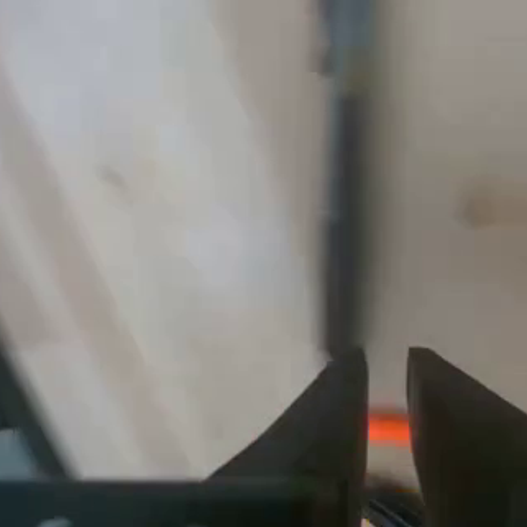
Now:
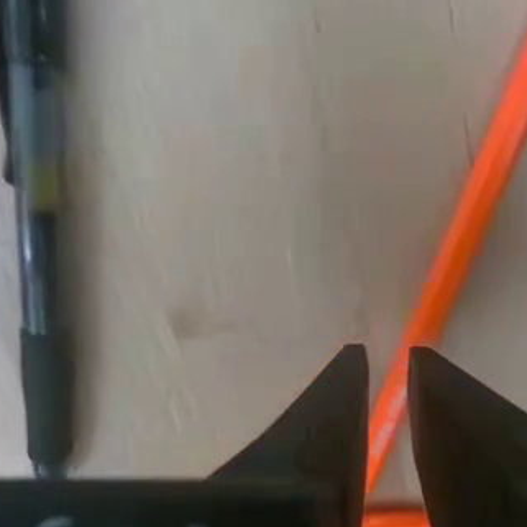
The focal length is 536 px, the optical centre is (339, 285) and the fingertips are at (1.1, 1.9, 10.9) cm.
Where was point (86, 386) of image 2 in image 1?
[367, 277]
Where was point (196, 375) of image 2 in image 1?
[475, 259]
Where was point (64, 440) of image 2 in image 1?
[346, 328]
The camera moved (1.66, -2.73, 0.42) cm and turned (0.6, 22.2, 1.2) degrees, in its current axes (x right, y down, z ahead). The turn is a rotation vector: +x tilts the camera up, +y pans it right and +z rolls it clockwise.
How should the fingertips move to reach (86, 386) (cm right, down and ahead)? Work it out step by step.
In image 1: (367, 277)
Lens distortion: small
With the camera's turn undone = (367, 277) rotated by (-0.6, -22.2, -1.2) degrees = (152, 284)
Disparity in y = 284 − 386 = -102 px
Pixels from centre = 284 − 285 = -1 px
Depth = (focal length × move down − pixels from centre × move ahead) / disparity = (536 × (-2.73) − (-1) × 0.42) / (-102) = (-1463.28 − (-0.42)) / (-102) = -1462.86 / (-102) = 14.3 cm
Right of the camera = (x − centre x) × depth / focal length = (86 − 339) × 14.3 / 536 = -6.7 cm
Down from the camera = (y − centre y) × depth / focal length = (386 − 285) × 14.3 / 536 = 2.7 cm
From the fingertips = (right, down, depth) − fingertips = (-6.7, 2.7, 14.3) − (1.1, 1.9, 10.9) = (-7.8, 0.8, 3.4) cm
Between the fingers? no
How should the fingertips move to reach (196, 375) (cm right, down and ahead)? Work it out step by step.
In image 1: (475, 259)
Lens distortion: small
With the camera's turn undone = (475, 259) rotated by (-0.6, -22.2, -1.2) degrees = (264, 265)
Disparity in y = 265 − 375 = -110 px
Pixels from centre = 265 − 285 = -20 px
Depth = (focal length × move down − pixels from centre × move ahead) / disparity = (536 × (-2.73) − (-20) × 0.42) / (-110) = (-1463.28 − (-8.4)) / (-110) = -1454.88 / (-110) = 13.2 cm
Right of the camera = (x − centre x) × depth / focal length = (196 − 339) × 13.2 / 536 = -3.5 cm
Down from the camera = (y − centre y) × depth / focal length = (375 − 285) × 13.2 / 536 = 2.2 cm
From the fingertips = (right, down, depth) − fingertips = (-3.5, 2.2, 13.2) − (1.1, 1.9, 10.9) = (-4.6, 0.3, 2.3) cm
Between the fingers? no
